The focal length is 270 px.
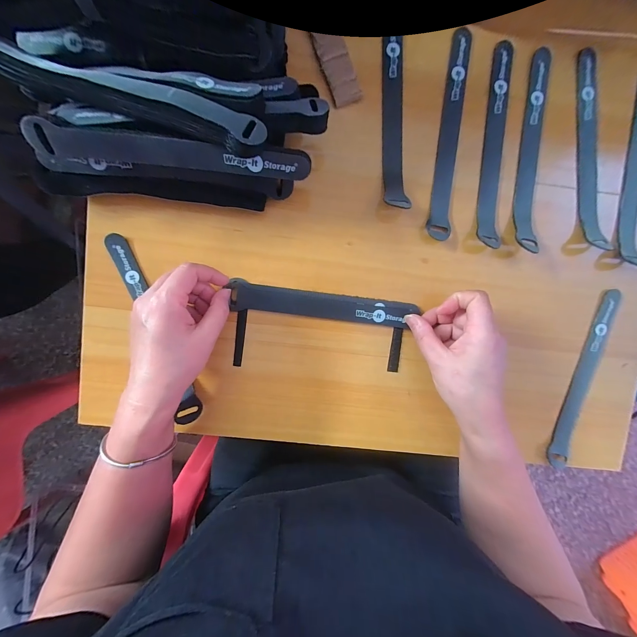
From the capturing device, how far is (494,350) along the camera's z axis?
0.751ft

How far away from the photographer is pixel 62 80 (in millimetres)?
200

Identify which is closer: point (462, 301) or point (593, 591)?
point (462, 301)

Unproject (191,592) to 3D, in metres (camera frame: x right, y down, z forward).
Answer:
(-0.070, 0.151, 0.150)

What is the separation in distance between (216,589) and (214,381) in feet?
0.540

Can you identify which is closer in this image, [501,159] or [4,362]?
[501,159]

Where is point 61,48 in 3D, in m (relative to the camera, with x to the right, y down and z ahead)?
(-0.215, -0.226, 0.229)

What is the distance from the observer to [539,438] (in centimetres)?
31.2

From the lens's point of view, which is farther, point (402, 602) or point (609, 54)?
point (609, 54)

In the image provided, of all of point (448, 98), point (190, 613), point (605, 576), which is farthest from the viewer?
point (605, 576)

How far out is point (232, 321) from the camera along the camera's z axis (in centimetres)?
27.9

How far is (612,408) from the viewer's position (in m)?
0.324

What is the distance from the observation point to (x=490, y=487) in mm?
249

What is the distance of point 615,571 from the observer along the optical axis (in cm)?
105.7

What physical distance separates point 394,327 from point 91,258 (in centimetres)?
31.6

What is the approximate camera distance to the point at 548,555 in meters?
0.251

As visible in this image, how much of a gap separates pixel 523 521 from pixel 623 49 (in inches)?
19.54

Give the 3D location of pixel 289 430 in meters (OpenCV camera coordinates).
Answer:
(-0.031, 0.120, 0.293)

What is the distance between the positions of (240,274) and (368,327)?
0.464ft

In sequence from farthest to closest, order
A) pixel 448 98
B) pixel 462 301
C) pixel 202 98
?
pixel 448 98
pixel 462 301
pixel 202 98

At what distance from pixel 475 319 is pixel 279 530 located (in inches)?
8.72

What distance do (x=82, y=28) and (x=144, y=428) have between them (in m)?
0.333

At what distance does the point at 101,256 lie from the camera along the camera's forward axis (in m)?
0.282
